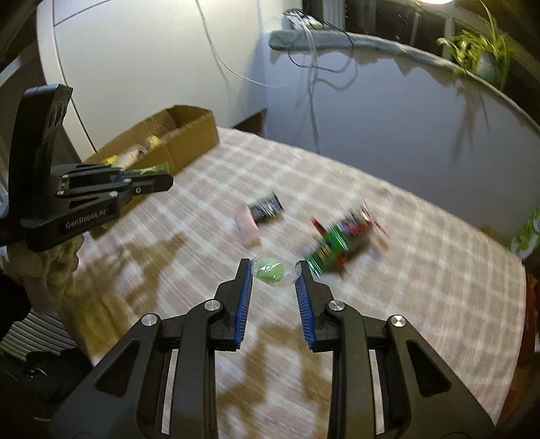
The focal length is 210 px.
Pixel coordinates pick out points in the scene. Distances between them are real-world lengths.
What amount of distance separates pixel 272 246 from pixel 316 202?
0.08 metres

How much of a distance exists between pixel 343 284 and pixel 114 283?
0.25m

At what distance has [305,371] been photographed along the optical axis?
128mm

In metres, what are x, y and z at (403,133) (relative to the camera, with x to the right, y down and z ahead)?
(0.393, -0.238, 0.494)

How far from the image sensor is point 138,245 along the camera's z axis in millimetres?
214

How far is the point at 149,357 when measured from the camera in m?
0.04

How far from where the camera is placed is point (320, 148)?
0.73 metres

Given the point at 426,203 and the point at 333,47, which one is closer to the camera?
the point at 426,203

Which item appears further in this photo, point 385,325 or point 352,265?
point 352,265

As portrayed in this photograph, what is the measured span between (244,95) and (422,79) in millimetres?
563

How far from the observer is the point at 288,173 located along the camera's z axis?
0.28m

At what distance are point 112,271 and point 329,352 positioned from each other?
0.25 m

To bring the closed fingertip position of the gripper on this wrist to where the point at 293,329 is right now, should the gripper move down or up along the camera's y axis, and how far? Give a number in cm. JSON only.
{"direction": "down", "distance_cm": 6.0}

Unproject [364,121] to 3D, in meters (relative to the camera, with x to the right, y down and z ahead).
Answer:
(0.290, -0.285, 0.554)

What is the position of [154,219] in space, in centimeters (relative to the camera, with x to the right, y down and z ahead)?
(-15.1, 0.8, 24.1)

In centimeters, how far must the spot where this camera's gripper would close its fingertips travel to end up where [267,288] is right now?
6.0

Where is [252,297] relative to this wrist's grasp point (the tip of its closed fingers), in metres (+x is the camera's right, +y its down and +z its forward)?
(-0.017, 0.038, 0.046)

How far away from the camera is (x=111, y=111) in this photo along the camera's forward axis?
0.31 m

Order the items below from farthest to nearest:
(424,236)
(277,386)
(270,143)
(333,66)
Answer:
(333,66), (270,143), (424,236), (277,386)

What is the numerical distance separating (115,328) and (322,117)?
0.74 metres

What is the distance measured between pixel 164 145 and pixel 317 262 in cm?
24.9

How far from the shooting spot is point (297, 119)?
0.71 metres

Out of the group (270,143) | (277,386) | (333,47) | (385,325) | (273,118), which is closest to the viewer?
(385,325)

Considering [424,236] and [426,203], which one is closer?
[424,236]

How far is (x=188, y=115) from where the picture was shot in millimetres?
364

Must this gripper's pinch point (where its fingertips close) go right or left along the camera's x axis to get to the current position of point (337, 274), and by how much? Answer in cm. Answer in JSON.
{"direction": "right", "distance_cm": 6.1}

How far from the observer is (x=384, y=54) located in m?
0.37
